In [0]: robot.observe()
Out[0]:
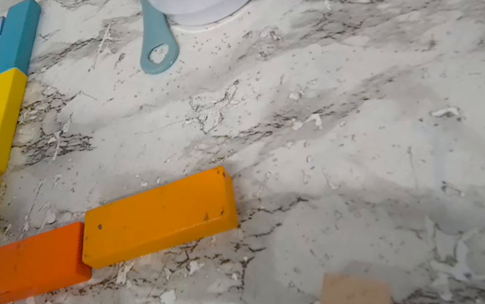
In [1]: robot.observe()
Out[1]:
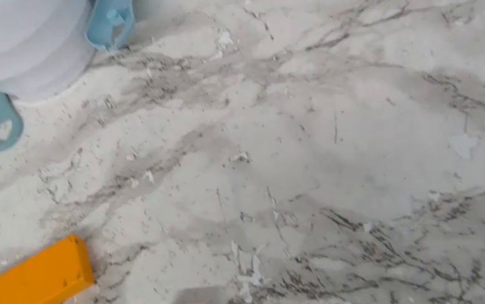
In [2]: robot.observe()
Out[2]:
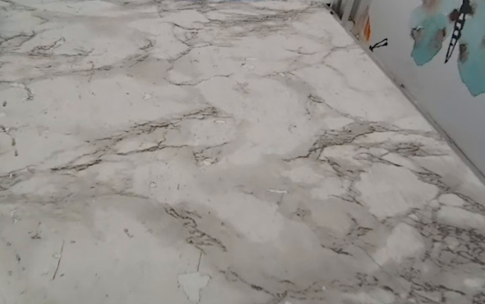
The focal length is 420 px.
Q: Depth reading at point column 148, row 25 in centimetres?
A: 39 centimetres
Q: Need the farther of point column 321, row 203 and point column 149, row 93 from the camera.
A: Point column 149, row 93
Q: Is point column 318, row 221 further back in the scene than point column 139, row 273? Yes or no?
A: Yes
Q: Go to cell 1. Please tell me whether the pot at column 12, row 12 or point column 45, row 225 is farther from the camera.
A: Point column 45, row 225
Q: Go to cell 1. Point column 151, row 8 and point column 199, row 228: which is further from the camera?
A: Point column 151, row 8
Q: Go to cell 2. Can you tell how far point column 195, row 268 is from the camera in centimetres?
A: 22 centimetres
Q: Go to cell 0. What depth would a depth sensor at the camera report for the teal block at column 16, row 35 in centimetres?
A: 36 centimetres
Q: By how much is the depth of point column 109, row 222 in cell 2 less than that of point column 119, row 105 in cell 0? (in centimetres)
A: 6 centimetres
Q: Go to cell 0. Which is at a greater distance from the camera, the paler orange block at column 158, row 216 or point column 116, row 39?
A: Point column 116, row 39
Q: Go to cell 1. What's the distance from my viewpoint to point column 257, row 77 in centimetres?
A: 29 centimetres
